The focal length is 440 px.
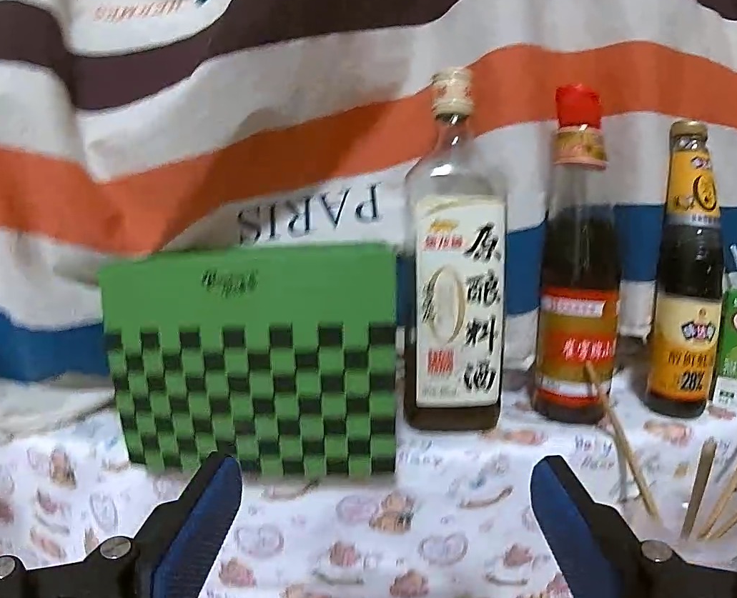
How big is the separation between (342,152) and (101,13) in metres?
0.28

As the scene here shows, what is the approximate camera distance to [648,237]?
0.980 feet

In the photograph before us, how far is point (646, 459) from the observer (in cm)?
26.4

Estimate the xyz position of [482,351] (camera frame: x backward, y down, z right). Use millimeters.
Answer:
(-282, 34, 75)

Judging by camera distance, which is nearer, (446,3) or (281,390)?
(281,390)

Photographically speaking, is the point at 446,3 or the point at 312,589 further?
the point at 446,3

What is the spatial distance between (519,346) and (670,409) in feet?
0.47

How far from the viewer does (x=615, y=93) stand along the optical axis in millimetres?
290

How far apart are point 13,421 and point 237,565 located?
0.22 metres

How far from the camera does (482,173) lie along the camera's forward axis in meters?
0.27

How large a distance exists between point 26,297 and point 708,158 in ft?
1.78

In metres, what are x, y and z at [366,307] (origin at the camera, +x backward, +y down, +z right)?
(-0.225, 0.004, -0.001)

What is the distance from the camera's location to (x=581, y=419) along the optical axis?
290mm

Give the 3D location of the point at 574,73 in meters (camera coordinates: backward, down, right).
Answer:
(-0.307, -0.194, 0.170)

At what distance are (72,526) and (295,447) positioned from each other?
0.764 ft

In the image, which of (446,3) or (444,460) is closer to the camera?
(444,460)

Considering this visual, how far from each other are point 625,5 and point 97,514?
59.0 centimetres

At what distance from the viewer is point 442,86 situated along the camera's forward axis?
0.27 m

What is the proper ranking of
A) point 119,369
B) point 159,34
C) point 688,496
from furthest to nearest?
1. point 159,34
2. point 688,496
3. point 119,369

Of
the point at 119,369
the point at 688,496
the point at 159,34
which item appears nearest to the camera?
the point at 119,369

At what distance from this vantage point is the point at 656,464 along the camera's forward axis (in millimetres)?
264

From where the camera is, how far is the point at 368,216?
358mm

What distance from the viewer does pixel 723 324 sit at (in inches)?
11.79
